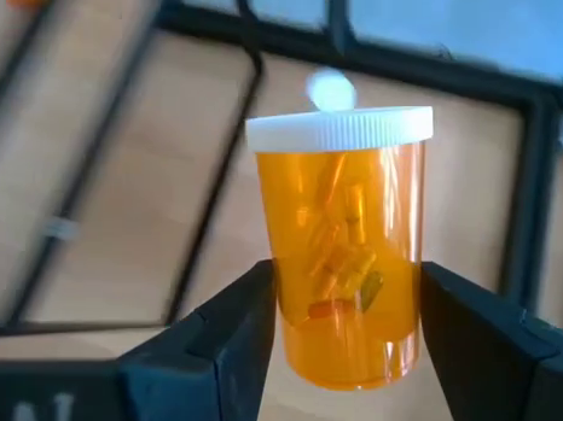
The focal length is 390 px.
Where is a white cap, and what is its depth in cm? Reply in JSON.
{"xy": [342, 130], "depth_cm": 8.0}
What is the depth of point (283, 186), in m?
0.091
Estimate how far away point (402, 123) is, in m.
0.083
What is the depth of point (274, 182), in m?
0.093
